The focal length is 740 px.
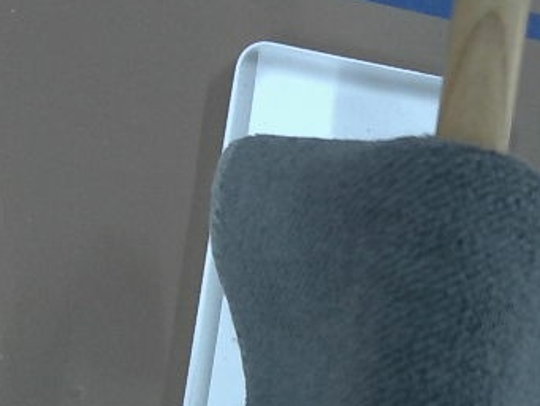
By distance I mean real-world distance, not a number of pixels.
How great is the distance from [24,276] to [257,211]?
5.40 inches

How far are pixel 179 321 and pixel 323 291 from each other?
146mm

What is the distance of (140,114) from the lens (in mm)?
260

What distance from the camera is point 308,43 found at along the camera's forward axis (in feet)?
0.877

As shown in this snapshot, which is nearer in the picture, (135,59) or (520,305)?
(520,305)

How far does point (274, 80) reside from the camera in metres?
0.264

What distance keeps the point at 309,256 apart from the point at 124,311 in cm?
14.5

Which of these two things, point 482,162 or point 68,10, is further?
point 68,10

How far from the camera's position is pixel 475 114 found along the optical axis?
0.138 metres

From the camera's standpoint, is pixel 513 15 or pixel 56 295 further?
pixel 56 295

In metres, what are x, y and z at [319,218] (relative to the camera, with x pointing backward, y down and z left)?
(-0.131, 0.003, -0.009)

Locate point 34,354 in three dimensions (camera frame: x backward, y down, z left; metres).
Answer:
(-0.260, 0.051, 0.079)

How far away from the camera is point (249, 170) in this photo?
0.154 metres

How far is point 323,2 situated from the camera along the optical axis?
267mm

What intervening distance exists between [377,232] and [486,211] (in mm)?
18

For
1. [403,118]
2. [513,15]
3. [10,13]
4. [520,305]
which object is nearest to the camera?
[520,305]

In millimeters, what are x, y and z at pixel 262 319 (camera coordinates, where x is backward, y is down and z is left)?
(-148, 23, 1)

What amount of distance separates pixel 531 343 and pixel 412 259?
2.3 cm

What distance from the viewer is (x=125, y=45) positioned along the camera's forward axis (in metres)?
0.258

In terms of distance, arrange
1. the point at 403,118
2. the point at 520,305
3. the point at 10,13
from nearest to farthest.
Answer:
the point at 520,305 < the point at 10,13 < the point at 403,118

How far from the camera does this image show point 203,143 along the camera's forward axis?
264 millimetres

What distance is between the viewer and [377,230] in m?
0.119

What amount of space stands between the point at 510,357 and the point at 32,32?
0.201m
